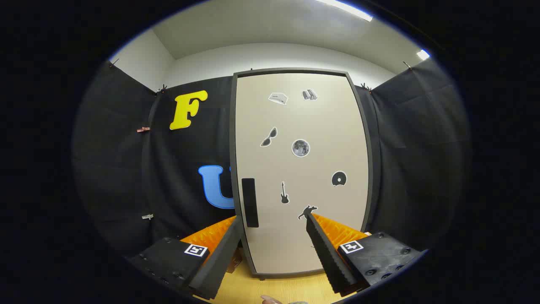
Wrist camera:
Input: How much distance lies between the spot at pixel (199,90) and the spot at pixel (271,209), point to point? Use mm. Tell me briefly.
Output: Close to 1001 mm.
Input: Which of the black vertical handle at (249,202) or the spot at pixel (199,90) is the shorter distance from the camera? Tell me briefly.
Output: The black vertical handle at (249,202), it seems.
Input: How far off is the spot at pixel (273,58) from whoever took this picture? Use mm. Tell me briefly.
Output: Looks like 915 mm.
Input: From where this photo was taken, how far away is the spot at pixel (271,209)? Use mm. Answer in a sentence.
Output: The spot at pixel (271,209) sits about 339 mm away.
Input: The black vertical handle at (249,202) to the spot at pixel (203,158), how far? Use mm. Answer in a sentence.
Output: I'd say 561 mm.
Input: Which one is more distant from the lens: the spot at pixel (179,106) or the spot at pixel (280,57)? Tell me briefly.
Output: Looks like the spot at pixel (280,57).
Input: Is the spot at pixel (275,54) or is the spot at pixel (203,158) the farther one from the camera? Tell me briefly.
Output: The spot at pixel (275,54).
